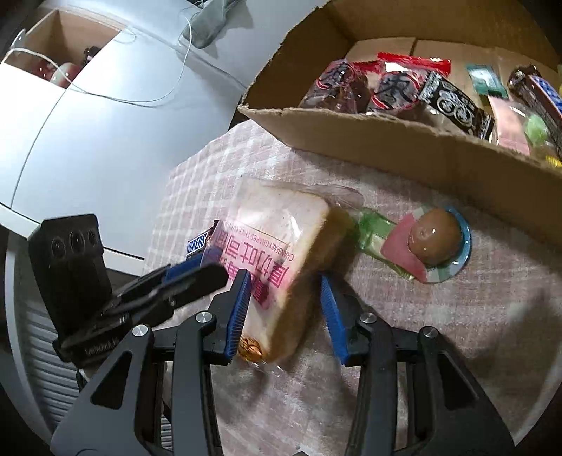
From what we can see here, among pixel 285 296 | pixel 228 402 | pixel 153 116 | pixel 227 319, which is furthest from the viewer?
pixel 153 116

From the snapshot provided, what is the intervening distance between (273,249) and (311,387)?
0.093 m

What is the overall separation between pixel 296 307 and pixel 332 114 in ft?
0.316

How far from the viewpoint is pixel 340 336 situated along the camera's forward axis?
0.071 m

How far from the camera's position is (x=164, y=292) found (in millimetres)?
112

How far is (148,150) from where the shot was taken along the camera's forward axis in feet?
1.450

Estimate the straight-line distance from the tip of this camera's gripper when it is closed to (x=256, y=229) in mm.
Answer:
36

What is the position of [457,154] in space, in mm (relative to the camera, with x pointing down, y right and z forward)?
(-22, 56, 50)

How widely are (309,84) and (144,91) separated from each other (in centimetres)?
51.8

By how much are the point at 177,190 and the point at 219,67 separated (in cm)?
48.8

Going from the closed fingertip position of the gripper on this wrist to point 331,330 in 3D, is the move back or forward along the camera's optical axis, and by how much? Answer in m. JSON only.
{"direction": "back", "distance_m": 0.048}

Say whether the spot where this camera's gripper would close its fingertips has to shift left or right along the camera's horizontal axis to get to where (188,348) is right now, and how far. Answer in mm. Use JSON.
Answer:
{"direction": "left", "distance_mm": 32}

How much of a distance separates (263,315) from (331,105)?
0.137 metres

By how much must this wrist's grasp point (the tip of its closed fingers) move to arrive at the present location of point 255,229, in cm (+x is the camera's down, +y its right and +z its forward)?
(-3.2, -1.7, 0.2)

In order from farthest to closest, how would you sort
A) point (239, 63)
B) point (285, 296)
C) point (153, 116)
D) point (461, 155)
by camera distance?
point (239, 63) > point (153, 116) > point (285, 296) > point (461, 155)

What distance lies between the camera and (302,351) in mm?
120

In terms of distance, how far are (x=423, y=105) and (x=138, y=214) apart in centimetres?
53.1

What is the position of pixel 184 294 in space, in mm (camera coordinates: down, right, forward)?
(43, -57, 114)

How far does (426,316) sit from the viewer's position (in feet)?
0.272

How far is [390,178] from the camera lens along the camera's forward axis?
0.119 meters

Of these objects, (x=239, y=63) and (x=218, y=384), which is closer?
(x=218, y=384)

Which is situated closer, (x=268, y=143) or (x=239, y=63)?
(x=268, y=143)

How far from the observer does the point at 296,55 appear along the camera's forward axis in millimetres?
153

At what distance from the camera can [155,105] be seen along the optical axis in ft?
1.463

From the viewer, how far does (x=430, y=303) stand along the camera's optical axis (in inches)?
3.29

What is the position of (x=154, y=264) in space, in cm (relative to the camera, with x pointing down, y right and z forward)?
(8.1, -24.3, 35.6)

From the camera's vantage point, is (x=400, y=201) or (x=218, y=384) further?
(x=218, y=384)
